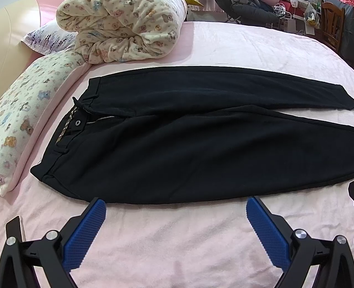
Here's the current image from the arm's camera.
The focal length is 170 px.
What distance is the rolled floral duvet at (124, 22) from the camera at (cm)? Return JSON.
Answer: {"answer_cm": 47}
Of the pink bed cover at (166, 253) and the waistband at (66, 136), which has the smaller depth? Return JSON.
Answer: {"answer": "pink bed cover"}
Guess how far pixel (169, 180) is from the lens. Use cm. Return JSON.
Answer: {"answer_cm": 26}
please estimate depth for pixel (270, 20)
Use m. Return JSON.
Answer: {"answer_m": 1.08}
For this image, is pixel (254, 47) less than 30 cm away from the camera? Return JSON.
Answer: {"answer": false}
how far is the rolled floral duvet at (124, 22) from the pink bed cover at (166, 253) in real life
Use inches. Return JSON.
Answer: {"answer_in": 26}
